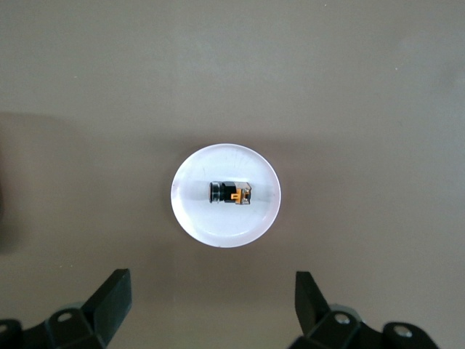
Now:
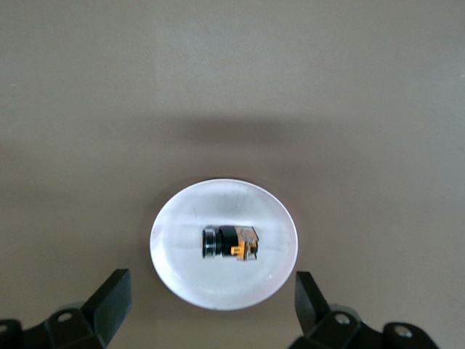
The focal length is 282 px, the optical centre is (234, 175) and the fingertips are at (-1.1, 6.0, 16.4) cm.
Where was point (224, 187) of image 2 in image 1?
[225, 151]
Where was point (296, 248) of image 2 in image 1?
[280, 197]
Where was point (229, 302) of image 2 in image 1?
[230, 241]
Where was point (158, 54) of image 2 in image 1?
[179, 54]
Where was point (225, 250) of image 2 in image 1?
[227, 196]
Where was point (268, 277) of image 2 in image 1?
[259, 222]
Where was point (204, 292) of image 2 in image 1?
[211, 234]
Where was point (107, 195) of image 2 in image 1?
[138, 159]
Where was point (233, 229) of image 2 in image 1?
[233, 183]
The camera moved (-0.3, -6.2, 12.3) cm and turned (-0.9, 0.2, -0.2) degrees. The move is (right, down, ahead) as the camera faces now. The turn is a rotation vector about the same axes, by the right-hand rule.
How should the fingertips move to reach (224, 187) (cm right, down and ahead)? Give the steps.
Match in image 1: (225, 151)
Lens distortion: small
With the camera's turn undone = (225, 151) rotated by (0.9, -0.2, 0.2) degrees = (224, 146)
Shift in y = 146 - 187 = -41 px
Pixels from centre = 146 - 175 = -29 px
Depth = (focal length * move down - pixels from centre * move ahead) / shift = (282 * (-6.2) - (-29) * 12.3) / (-41) = (-1748.4 - (-356.7)) / (-41) = -1391.7 / (-41) = 33.9 cm
Right of the camera = (x - centre x) * depth / focal length = (224 - 234) * 33.9 / 282 = -1.2 cm
Down from the camera = (y - centre y) * depth / focal length = (187 - 175) * 33.9 / 282 = 1.4 cm
From the fingertips = (right, down, depth) - fingertips = (-1.2, 1.4, 33.9) - (-1.1, 6.0, 16.4) = (-0.1, -4.6, 17.5) cm
Would the fingertips close on that exact spot? no
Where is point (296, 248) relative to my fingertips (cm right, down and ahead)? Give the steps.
Match in image 1: (280, 197)
Lens distortion: small
With the camera's turn undone = (280, 197) rotated by (0.9, -0.2, 0.2) degrees = (279, 193)
Shift in y = 193 - 248 = -55 px
Pixels from centre = 193 - 175 = 18 px
Depth = (focal length * move down - pixels from centre * move ahead) / shift = (282 * (-6.2) - 18 * 12.3) / (-55) = (-1748.4 - 221.4) / (-55) = -1969.8 / (-55) = 35.8 cm
Right of the camera = (x - centre x) * depth / focal length = (296 - 234) * 35.8 / 282 = 7.9 cm
Down from the camera = (y - centre y) * depth / focal length = (248 - 175) * 35.8 / 282 = 9.3 cm
From the fingertips = (right, down, depth) - fingertips = (7.9, 9.3, 35.8) - (-1.1, 6.0, 16.4) = (9.0, 3.3, 19.4) cm
Would the fingertips close on that exact spot? no
